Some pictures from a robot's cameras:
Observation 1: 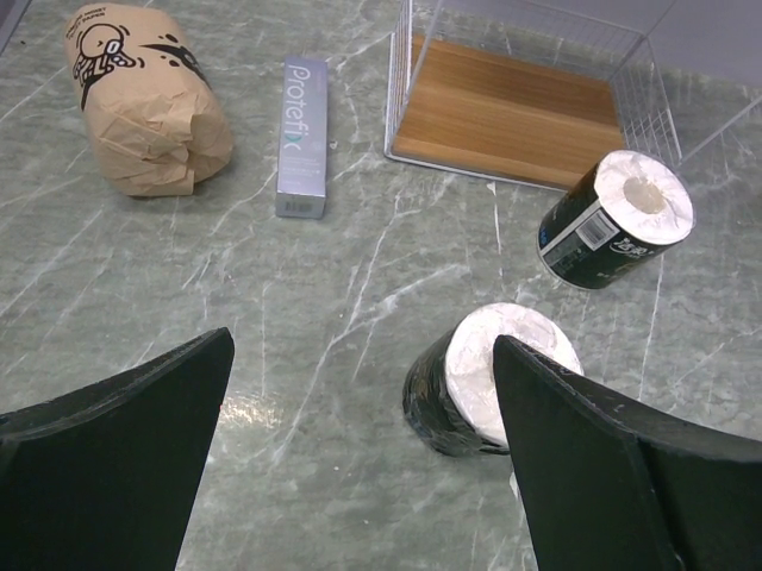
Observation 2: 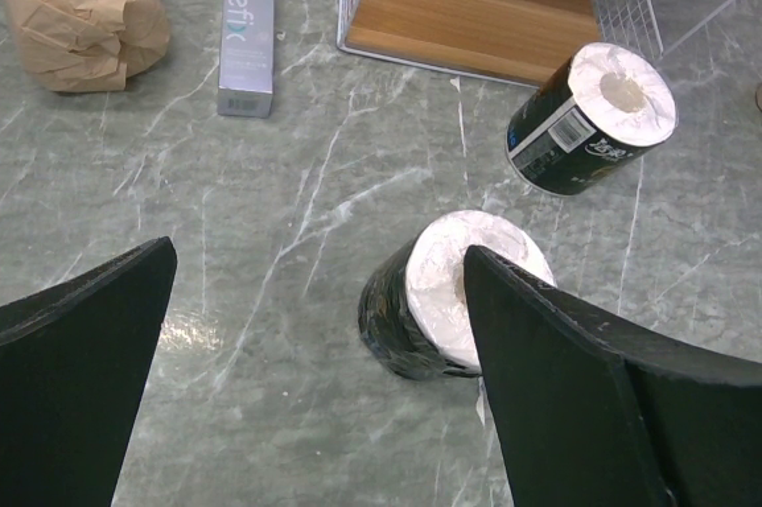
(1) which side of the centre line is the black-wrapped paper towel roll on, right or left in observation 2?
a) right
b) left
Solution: a
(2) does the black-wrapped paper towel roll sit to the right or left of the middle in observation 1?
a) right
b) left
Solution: a
